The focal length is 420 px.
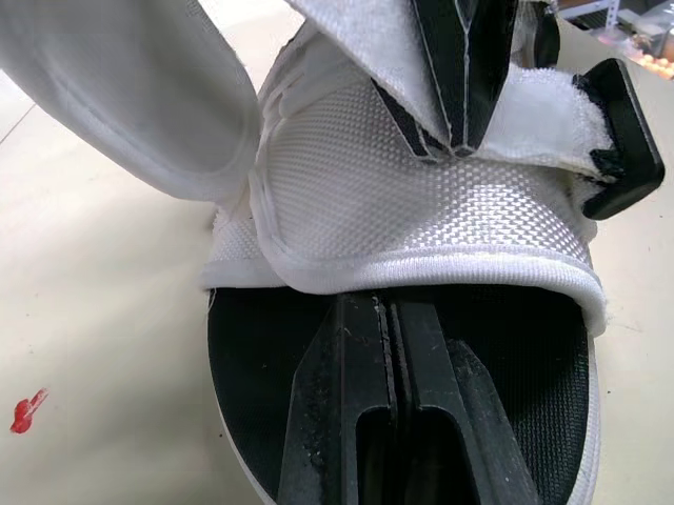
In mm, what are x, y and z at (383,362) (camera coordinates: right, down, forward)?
(7, 17, 64)

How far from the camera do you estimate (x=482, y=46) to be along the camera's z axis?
66 millimetres

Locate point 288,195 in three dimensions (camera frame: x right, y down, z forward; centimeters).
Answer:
(-1.3, -1.4, 10.0)

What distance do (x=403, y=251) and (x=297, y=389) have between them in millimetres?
31

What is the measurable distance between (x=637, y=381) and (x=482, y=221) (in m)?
0.075

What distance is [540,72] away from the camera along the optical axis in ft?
0.263

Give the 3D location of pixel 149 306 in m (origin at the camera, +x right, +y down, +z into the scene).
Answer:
(-0.078, 0.023, 0.169)

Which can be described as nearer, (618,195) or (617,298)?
(618,195)

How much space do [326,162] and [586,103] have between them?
0.176ft

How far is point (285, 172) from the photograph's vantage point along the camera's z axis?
0.339ft

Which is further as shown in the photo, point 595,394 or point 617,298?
point 617,298

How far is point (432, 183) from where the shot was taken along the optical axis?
0.264ft

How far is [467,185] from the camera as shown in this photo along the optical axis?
0.079m

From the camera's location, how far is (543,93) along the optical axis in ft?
0.258

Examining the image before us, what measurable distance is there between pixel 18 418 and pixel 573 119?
0.197 metres

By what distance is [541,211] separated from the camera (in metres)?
0.081

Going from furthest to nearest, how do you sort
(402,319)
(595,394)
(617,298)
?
(617,298), (595,394), (402,319)

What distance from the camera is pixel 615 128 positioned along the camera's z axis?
8.1cm

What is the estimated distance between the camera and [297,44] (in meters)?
0.110

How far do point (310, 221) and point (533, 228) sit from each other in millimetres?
45

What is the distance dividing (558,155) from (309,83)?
61 mm

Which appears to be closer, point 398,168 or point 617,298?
point 398,168

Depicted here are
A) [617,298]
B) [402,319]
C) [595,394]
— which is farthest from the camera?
[617,298]
